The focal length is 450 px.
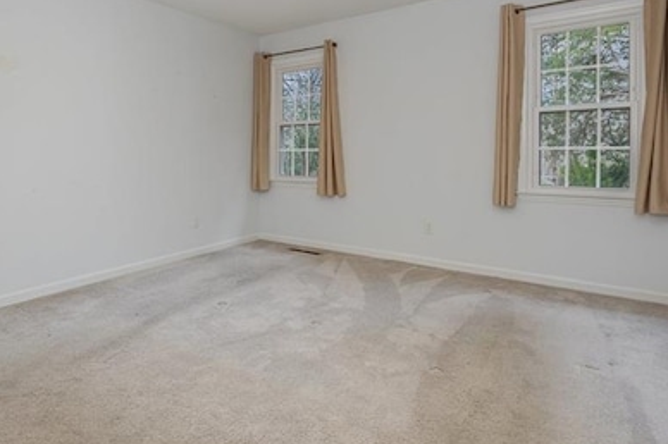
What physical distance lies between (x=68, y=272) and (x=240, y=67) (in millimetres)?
2941

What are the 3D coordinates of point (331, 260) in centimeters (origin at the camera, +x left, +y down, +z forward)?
(7, 36, 463)

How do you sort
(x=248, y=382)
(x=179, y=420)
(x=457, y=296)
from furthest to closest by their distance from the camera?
(x=457, y=296) > (x=248, y=382) > (x=179, y=420)

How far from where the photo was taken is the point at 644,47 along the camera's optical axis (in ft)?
11.6

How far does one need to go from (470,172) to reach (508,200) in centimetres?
42

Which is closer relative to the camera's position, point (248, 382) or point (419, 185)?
point (248, 382)

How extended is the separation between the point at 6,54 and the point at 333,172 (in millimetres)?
3208

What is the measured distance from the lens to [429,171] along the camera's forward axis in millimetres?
4487

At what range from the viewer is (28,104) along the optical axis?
2902mm

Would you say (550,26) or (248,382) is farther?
(550,26)

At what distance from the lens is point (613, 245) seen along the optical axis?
387 cm

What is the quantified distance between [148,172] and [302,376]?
2619 mm

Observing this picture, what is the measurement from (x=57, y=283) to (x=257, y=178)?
2567 millimetres

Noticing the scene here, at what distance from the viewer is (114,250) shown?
3748 mm

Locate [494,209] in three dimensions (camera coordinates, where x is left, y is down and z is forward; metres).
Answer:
(-1.35, -0.15, 4.24)

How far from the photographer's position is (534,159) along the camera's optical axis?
4.11 m

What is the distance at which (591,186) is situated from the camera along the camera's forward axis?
394 centimetres

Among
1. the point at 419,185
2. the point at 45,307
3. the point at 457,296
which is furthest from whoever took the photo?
the point at 419,185

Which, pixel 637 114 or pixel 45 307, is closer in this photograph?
pixel 45 307

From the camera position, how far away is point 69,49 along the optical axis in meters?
3.13

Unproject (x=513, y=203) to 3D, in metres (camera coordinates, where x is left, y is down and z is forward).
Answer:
(-1.45, -0.18, 4.09)

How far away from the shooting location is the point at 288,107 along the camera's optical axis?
531cm

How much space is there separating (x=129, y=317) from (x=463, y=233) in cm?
297
